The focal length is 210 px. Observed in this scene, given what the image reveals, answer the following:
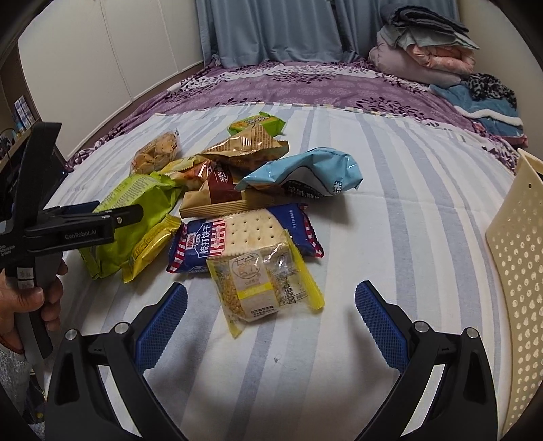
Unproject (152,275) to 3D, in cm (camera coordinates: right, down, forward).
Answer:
(-10.8, 4.8, 16.5)

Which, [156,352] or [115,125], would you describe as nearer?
[156,352]

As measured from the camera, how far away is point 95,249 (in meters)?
0.15

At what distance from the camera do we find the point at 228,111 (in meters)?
0.57

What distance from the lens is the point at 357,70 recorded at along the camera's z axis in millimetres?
869

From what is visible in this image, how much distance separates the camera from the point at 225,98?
27.50 inches

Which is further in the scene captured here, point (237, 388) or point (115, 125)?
point (115, 125)

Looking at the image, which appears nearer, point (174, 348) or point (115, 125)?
point (174, 348)

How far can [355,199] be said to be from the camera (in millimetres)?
193

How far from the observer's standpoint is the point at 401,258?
14.6cm

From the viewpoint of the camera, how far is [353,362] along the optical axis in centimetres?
10.4

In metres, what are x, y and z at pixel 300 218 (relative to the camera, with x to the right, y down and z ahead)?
(0.023, -0.004, 0.163)

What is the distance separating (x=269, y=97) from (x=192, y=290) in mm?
701

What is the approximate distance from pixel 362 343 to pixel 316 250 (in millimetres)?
75

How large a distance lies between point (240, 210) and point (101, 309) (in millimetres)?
176

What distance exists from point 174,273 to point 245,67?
1.39m

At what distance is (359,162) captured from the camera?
0.23m
